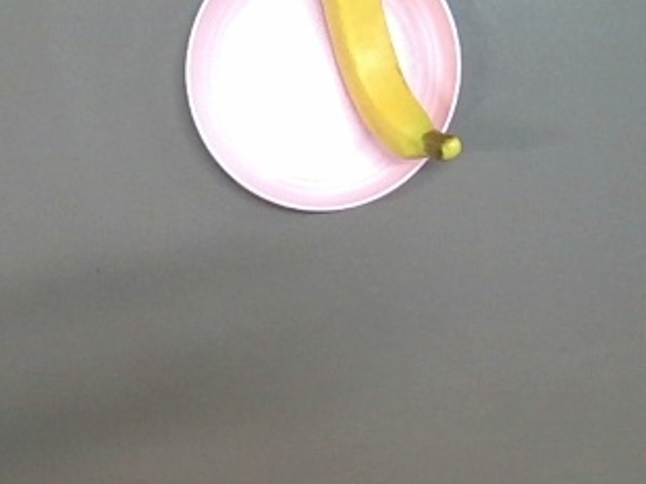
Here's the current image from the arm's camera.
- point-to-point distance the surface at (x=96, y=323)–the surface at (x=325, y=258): 18.9 cm
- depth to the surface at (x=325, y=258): 62.9 cm
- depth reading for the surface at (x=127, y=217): 61.6 cm
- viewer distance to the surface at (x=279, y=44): 59.6 cm
